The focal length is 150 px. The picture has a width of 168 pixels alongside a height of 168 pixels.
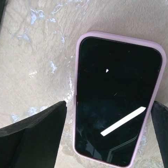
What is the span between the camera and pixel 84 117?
16.4 cm

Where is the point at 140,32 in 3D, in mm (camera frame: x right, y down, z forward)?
(46, -43, 120)

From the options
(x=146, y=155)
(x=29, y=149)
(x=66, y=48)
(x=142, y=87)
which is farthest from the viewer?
(x=146, y=155)

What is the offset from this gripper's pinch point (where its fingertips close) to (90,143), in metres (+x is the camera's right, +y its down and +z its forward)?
(-0.015, 0.042, 0.032)

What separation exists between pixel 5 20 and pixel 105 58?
10.5cm

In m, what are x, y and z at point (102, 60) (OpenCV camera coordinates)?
(0.016, -0.020, 0.130)

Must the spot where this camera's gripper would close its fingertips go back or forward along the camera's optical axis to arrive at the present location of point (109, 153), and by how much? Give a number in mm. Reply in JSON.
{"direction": "forward", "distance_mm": 29}

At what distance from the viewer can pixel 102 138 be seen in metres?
0.168

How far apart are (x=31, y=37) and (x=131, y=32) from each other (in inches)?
3.78

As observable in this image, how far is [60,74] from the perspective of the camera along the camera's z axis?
164mm

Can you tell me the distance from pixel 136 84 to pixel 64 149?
0.477ft

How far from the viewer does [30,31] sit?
0.154 meters

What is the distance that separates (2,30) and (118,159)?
0.188 meters

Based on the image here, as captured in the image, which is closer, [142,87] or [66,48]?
[142,87]

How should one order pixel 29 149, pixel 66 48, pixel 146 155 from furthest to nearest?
pixel 146 155
pixel 66 48
pixel 29 149

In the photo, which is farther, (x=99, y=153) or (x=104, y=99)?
(x=99, y=153)

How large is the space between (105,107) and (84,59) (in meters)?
0.051

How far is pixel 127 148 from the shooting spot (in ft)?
0.539

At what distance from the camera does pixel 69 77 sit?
162 millimetres

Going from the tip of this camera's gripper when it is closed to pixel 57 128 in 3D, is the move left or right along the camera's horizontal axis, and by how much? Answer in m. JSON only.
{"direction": "left", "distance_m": 0.044}

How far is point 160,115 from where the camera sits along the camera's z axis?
0.367 ft

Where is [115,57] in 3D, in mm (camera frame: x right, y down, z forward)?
(27, -22, 125)

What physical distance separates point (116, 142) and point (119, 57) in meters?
0.097

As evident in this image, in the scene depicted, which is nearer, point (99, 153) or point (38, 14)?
point (38, 14)

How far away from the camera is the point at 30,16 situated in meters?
0.148

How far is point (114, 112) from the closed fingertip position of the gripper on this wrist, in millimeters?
8

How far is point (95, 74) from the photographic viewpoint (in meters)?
0.138
